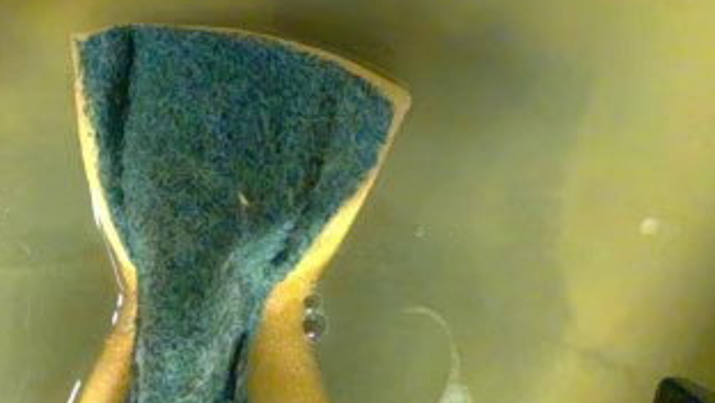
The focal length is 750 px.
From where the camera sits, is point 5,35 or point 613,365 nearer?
point 5,35

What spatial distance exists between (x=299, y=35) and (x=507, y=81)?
4.0 centimetres

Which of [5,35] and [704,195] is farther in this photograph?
[704,195]

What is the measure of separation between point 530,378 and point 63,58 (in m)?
0.106

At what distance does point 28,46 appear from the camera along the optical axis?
12.7cm

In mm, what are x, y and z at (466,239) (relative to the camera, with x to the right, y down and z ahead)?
(20, 7, 143)

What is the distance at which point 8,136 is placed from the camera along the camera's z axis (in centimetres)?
12.8

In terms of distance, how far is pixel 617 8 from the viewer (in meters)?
0.143

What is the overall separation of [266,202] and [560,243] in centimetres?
6.5

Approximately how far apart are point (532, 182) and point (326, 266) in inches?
1.65

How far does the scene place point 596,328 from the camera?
0.485 ft

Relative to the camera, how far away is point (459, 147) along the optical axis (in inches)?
5.54

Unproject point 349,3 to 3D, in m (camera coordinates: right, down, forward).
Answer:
(-0.002, -0.036, 0.135)

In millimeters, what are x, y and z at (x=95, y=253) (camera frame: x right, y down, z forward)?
(-48, 9, 132)

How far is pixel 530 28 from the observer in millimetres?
141

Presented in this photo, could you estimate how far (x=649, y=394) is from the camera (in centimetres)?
15.1

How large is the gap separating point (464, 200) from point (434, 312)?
2.2 centimetres

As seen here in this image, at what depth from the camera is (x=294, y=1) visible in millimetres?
134

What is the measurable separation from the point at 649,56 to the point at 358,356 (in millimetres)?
79

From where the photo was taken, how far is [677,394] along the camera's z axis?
95mm
